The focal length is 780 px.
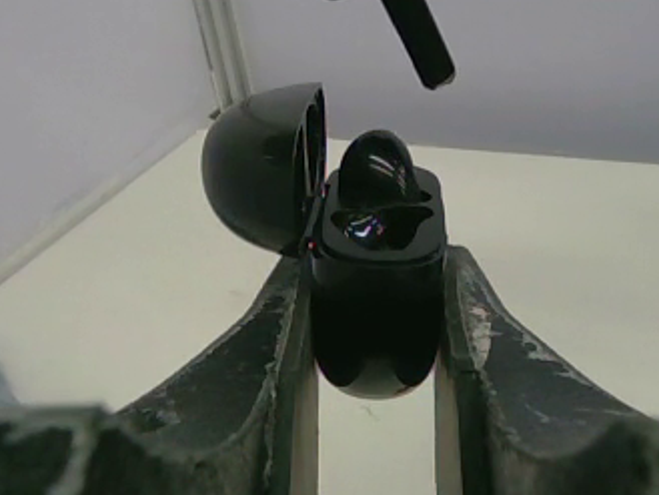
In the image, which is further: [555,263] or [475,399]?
[555,263]

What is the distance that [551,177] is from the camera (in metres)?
0.73

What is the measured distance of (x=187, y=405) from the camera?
81mm

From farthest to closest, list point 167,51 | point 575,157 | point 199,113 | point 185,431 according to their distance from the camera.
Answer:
point 199,113 → point 167,51 → point 575,157 → point 185,431

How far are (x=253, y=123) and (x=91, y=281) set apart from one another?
2.056 feet

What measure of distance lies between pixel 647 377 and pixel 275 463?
47.6cm

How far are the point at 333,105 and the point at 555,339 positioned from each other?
483mm

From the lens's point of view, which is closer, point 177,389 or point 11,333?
point 177,389

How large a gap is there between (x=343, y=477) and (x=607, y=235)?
0.31 metres

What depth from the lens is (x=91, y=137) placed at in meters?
0.81

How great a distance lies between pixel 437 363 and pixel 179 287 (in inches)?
22.44

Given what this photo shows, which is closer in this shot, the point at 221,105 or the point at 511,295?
the point at 511,295

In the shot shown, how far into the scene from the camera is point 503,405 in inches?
3.12

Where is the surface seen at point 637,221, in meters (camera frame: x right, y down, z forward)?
(0.262, -0.021, 0.648)

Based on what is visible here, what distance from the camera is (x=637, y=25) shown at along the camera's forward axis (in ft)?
2.37

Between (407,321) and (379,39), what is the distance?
0.78 m

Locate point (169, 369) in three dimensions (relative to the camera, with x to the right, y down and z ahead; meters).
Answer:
(-0.117, 0.088, 0.598)

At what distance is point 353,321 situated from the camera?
4.65 inches

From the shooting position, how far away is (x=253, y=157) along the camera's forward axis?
0.389 ft

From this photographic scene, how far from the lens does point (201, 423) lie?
0.248 feet

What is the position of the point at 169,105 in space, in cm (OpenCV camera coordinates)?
(-18.6, -16.6, 91.6)

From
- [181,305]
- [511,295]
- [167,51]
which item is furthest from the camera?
[167,51]

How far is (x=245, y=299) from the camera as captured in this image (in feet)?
2.15
